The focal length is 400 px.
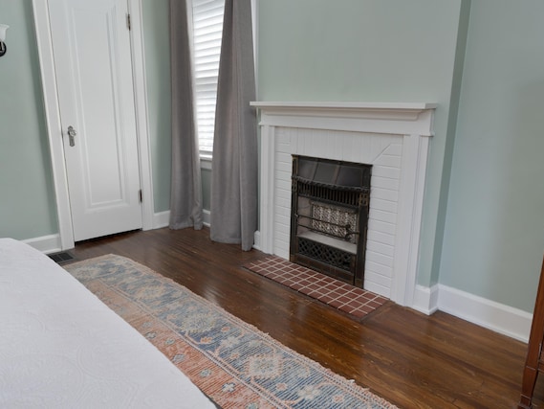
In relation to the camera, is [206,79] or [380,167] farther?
[206,79]

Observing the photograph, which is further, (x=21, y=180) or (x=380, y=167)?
(x=21, y=180)

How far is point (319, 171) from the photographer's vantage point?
2.81m

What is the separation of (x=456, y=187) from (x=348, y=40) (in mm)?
1112

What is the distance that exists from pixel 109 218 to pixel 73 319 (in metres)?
2.77

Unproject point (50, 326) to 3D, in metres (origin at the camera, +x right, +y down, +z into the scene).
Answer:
(-0.56, 0.31, 1.01)

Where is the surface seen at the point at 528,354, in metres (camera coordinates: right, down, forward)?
(1.02, 0.60, 1.61)

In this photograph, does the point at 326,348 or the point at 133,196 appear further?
the point at 133,196

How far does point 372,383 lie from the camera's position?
69.5 inches

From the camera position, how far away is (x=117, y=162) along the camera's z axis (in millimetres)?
3624

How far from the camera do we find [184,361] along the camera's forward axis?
6.09 ft

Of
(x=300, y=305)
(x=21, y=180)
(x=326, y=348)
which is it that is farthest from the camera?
(x=21, y=180)

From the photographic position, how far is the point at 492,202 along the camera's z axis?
2152 millimetres

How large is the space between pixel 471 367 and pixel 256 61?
251 centimetres

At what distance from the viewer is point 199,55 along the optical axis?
377 cm

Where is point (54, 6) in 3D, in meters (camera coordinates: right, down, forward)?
(-1.65, -1.50, 3.04)

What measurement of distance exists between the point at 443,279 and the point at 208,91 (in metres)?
2.58

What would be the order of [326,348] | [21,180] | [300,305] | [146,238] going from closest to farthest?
[326,348], [300,305], [21,180], [146,238]

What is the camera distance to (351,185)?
2.63 metres

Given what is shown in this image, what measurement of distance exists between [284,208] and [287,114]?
71cm

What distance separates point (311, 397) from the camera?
165 centimetres

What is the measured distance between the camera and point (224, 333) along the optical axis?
2.10 m

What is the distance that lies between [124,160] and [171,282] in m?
1.49
